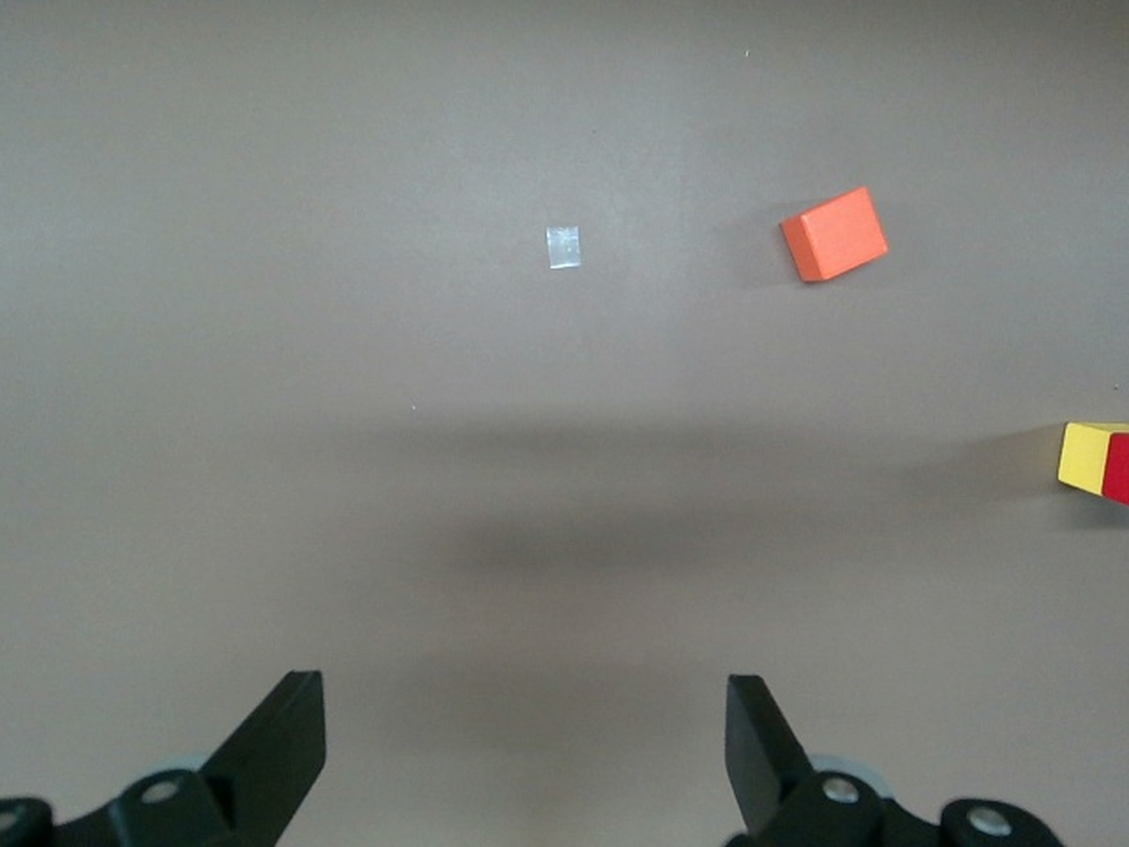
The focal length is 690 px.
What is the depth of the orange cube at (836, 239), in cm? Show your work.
Real size ≈ 5.0 cm
Edge pixels: (821, 203), (849, 269)
Size in pixels = √((849 − 821)² + (269 − 203)²) = 72 px
Depth = focal length × real size / size in pixels = 690 × 5.0 / 72 = 47.9 cm
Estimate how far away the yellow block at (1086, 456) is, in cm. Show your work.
Real size ≈ 5.1 cm
Edge pixels: (1076, 485), (1099, 424)
Size in pixels = √((1099 − 1076)² + (485 − 424)²) = 65 px
Depth = focal length × real size / size in pixels = 690 × 5.1 / 65 = 54.1 cm
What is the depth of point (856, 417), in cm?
54.8
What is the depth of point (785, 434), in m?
0.551
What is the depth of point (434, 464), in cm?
55.7
